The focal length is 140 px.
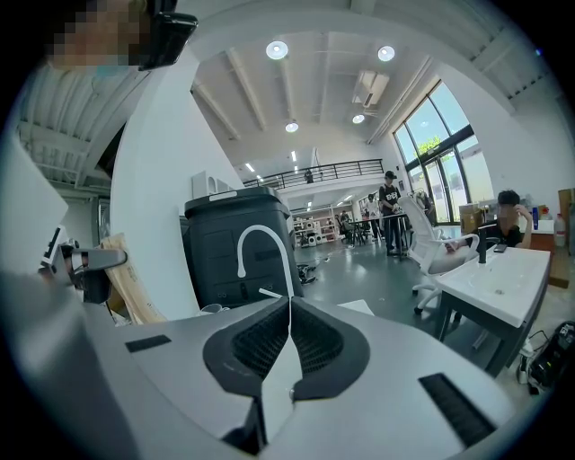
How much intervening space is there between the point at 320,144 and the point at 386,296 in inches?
231.61

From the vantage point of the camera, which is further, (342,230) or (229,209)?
(342,230)

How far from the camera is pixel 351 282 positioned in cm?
166.9

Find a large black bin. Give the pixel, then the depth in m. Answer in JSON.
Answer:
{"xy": [211, 245], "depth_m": 0.595}

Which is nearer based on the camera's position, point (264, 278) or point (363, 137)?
point (264, 278)

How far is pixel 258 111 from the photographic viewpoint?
402.4 cm

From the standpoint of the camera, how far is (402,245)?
6.856ft

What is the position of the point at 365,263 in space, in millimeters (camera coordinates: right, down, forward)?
(1333, 583, 2219)

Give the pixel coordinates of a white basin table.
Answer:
(508,282)

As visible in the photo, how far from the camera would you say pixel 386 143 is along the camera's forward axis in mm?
4365

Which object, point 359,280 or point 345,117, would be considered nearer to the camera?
point 359,280

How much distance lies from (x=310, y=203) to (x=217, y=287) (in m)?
5.402

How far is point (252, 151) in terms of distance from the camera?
5.212 m

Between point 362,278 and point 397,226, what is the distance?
1.166 m

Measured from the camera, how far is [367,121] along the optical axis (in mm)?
4392

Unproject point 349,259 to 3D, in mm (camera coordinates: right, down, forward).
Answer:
(1226, 590, 2696)

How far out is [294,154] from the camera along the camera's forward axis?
210.78 inches

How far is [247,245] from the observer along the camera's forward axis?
0.616 metres

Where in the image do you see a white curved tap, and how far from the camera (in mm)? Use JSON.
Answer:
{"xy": [286, 263], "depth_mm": 371}

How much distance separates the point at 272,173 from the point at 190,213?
18.550 ft
